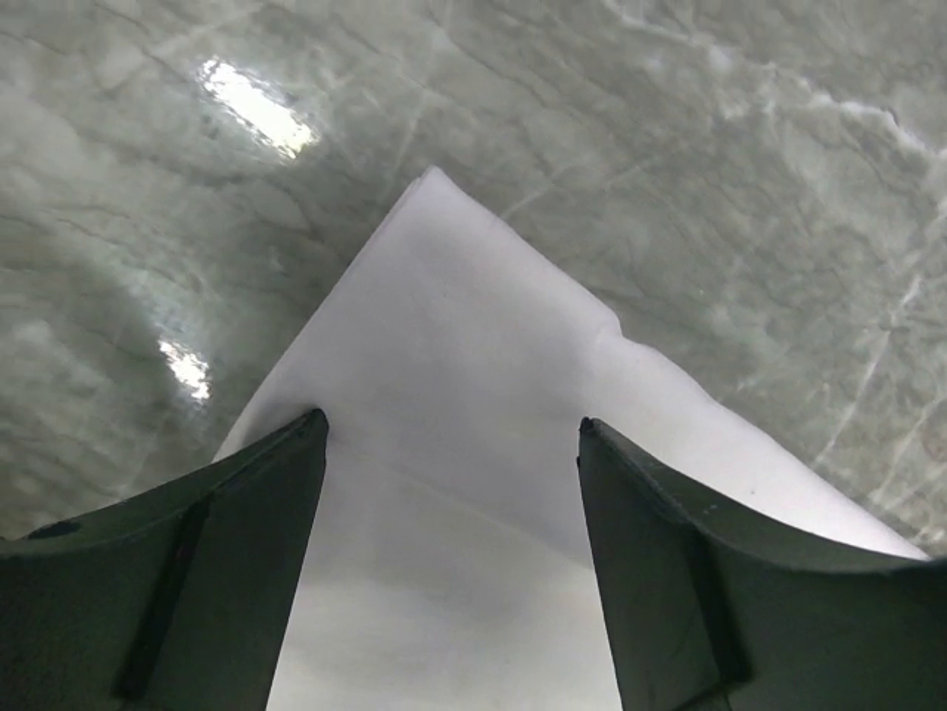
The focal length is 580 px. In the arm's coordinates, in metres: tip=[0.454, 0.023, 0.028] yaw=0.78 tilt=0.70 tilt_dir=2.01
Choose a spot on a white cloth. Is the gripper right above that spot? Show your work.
White cloth: at (455, 359)
Spot straight below the gripper: (439, 415)
Offset right in the image ≈ 0.005 m
Offset up in the image ≈ 0.016 m
Image right, in the arm's axes = (cos(yaw), sin(yaw)) = (cos(0.78), sin(0.78)) = (0.711, 0.703)
Image up, in the arm's axes = (-sin(yaw), cos(yaw)) = (-0.703, 0.711)
Move = offset right · image right + offset up · image up = 0.005 · (0.711, 0.703) + 0.016 · (-0.703, 0.711) = (-0.008, 0.015) m
Goal = tip + move = (0.454, 0.023) + (-0.008, 0.015) = (0.446, 0.038) m
Length of the move = √((-0.008)² + 0.015²) = 0.017 m
Lined up (within 0.02 m)? 0.017 < 0.02, so yes
